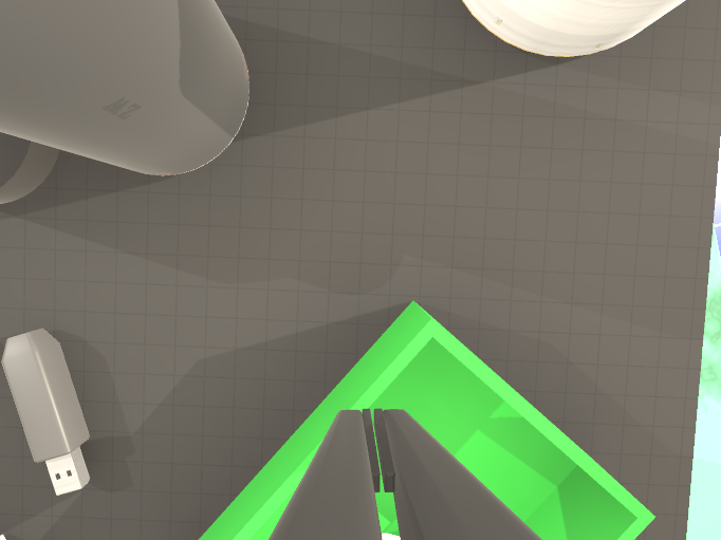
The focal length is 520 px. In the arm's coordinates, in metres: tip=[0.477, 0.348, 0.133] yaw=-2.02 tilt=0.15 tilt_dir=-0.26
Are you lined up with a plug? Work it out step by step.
Plug: at (48, 407)
Spot straight below the gripper: (366, 377)
Error right in the picture ≈ -0.093 m
Error up in the picture ≈ -0.006 m
Picture right, in the arm's axes = (cos(yaw), sin(yaw)) = (cos(-2.02), sin(-2.02)) = (-0.434, -0.901)
Picture up, in the arm's axes = (-sin(yaw), cos(yaw)) = (0.901, -0.434)
Move = error right · picture right + error up · picture up = -0.093 · (-0.434, -0.901) + (-0.006) · (0.901, -0.434) = (0.035, 0.086) m
Target = tip + move = (0.477, 0.348) + (0.035, 0.086) = (0.512, 0.434) m
Distance to move = √(0.035² + 0.086²) = 0.093 m
Lined up (within 0.02 m)? 0.093 ≥ 0.02, so no
